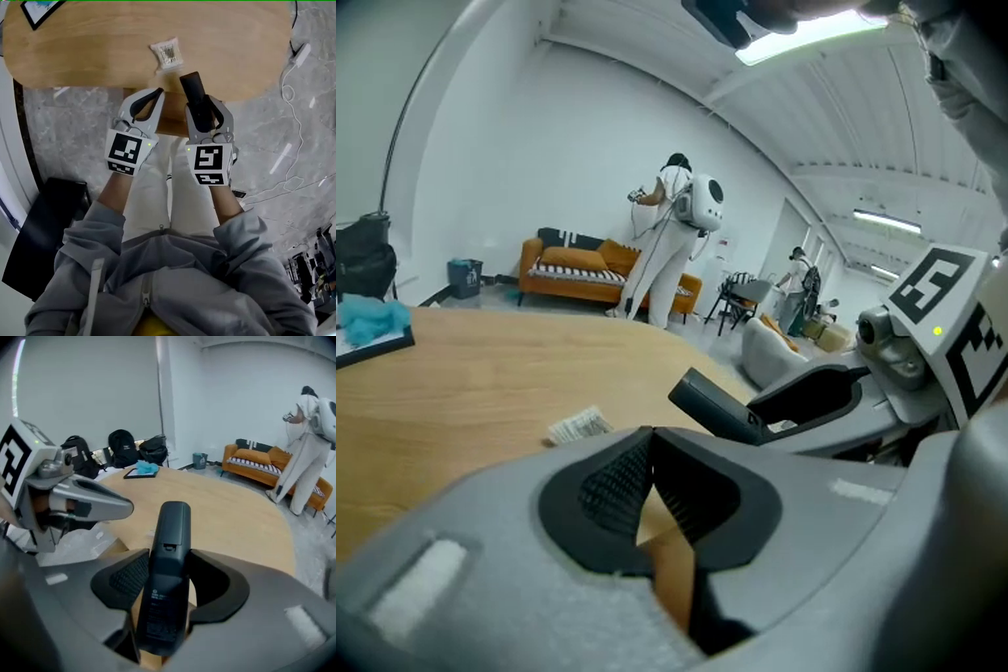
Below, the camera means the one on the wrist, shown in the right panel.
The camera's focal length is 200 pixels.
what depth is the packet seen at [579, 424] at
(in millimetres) 194 millimetres
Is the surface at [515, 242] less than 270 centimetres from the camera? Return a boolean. true
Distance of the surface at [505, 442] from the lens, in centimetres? 15.3 centimetres
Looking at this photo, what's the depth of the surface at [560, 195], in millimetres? 1495 millimetres
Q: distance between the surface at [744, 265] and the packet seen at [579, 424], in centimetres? 350.1 centimetres
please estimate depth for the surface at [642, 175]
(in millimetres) 1786 millimetres
